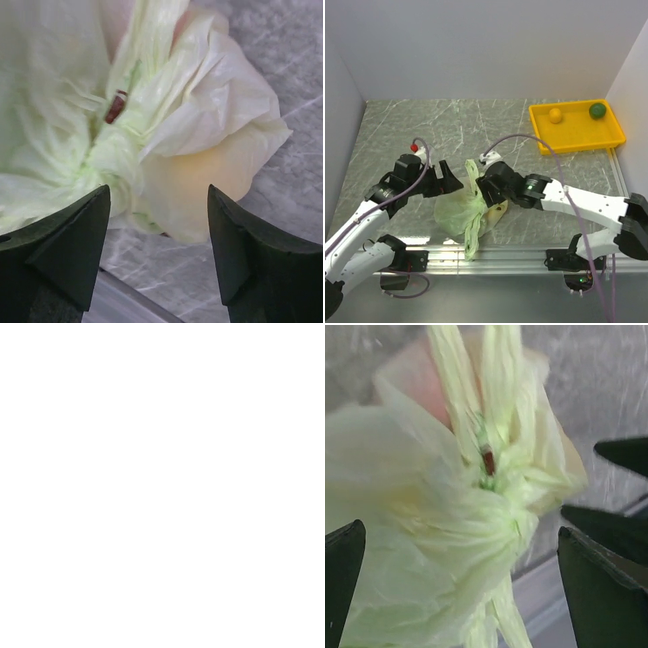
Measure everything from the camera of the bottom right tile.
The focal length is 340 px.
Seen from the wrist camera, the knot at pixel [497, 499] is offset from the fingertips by 2.1 centimetres to the right.
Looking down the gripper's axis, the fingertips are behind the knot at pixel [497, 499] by 6.5 centimetres.
